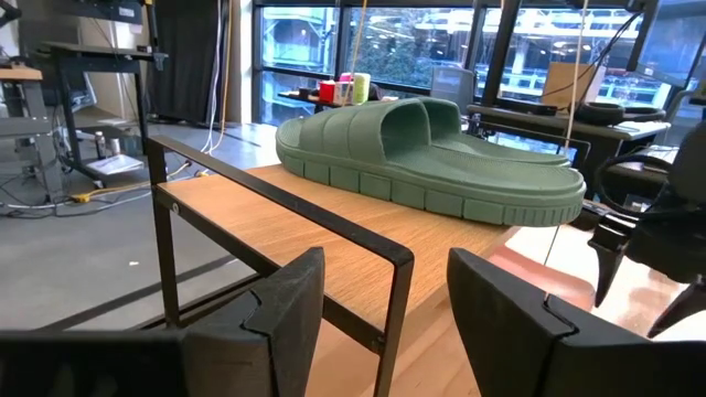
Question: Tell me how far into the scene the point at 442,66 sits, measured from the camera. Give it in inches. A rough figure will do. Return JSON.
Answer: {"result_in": 125}

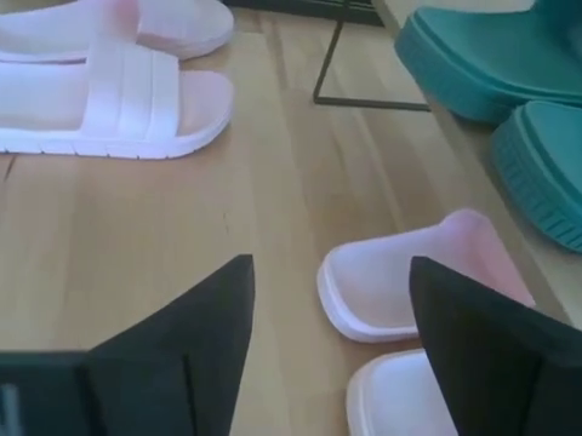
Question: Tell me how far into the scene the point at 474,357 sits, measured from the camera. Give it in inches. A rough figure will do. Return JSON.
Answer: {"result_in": 3}

